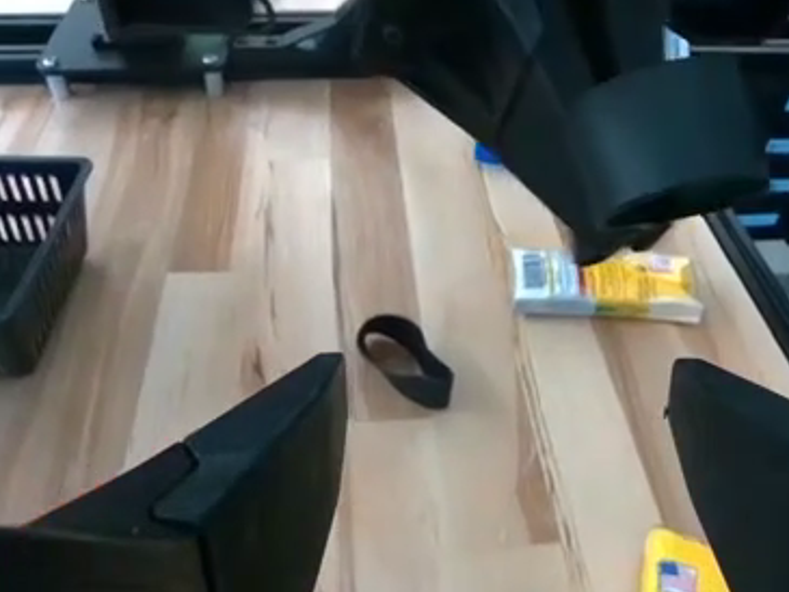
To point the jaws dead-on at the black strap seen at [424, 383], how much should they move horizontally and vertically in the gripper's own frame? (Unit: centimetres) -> 2.0 left and 9.6 down
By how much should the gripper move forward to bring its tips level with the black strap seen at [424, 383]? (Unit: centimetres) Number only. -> 18.2
